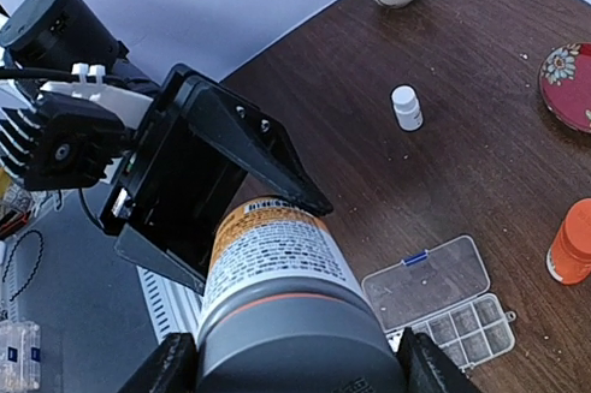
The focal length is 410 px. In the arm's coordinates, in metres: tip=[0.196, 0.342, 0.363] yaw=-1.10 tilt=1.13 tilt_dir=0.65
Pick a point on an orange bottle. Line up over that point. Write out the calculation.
Orange bottle: pixel (590, 230)
Spot straight below the gripper: (298, 355)
Offset right in the picture ≈ 0.172 m
Offset up in the picture ≈ 0.095 m
Picture right, in the arm's axes = (cos(yaw), sin(yaw)) = (cos(-1.10), sin(-1.10)) = (0.454, -0.891)
Picture up, in the arm's axes = (-sin(yaw), cos(yaw)) = (0.891, 0.454)
Move = offset right × picture right + offset up × picture up = 0.172 × (0.454, -0.891) + 0.095 × (0.891, 0.454) = (0.163, -0.110) m
Goal = tip + move = (0.196, 0.342) + (0.163, -0.110) = (0.359, 0.232) m
Distance to move = √(0.163² + (-0.110)²) = 0.197 m
Lined up before moving (within 0.02 m)? 0.197 ≥ 0.02, so no
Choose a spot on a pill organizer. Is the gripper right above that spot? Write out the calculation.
Pill organizer: pixel (432, 293)
Spot straight below the gripper: (298, 355)
Offset right in the picture ≈ 0.022 m
Offset up in the picture ≈ 0.107 m
Picture right, in the arm's axes = (cos(yaw), sin(yaw)) = (cos(-1.10), sin(-1.10)) = (0.454, -0.891)
Picture up, in the arm's axes = (-sin(yaw), cos(yaw)) = (0.891, 0.454)
Move = offset right × picture right + offset up × picture up = 0.022 × (0.454, -0.891) + 0.107 × (0.891, 0.454) = (0.105, 0.029) m
Goal = tip + move = (0.196, 0.342) + (0.105, 0.029) = (0.301, 0.371) m
Distance to move = √(0.105² + 0.029²) = 0.109 m
Lined up (within 0.02 m)? 0.109 ≥ 0.02, so no
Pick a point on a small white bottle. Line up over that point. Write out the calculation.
Small white bottle: pixel (405, 101)
Spot straight below the gripper: (298, 355)
Offset right in the picture ≈ 0.036 m
Offset up in the picture ≈ 0.328 m
Picture right, in the arm's axes = (cos(yaw), sin(yaw)) = (cos(-1.10), sin(-1.10)) = (0.454, -0.891)
Picture up, in the arm's axes = (-sin(yaw), cos(yaw)) = (0.891, 0.454)
Move = offset right × picture right + offset up × picture up = 0.036 × (0.454, -0.891) + 0.328 × (0.891, 0.454) = (0.309, 0.117) m
Goal = tip + move = (0.196, 0.342) + (0.309, 0.117) = (0.505, 0.459) m
Distance to move = √(0.309² + 0.117²) = 0.330 m
Lined up before moving (within 0.02 m)? 0.330 ≥ 0.02, so no
